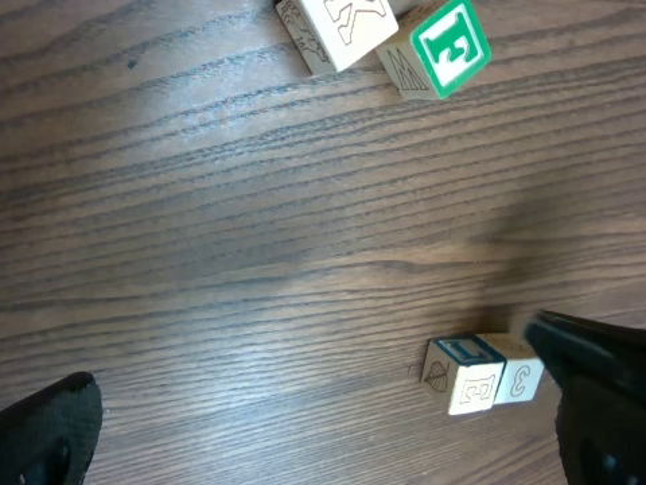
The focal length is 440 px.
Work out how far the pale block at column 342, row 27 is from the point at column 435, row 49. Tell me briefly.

~3.9 centimetres

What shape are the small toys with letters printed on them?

They are cubes.

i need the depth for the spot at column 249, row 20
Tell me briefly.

17.0 centimetres.

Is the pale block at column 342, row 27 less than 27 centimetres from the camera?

Yes.

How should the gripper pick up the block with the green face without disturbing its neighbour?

Grip it gently by opposite sides and lift it straight up, taking care not to knock the block beside it.

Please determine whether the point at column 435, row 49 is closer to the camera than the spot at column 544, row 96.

Yes.

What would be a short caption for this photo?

Gripper reaching for toy blocks

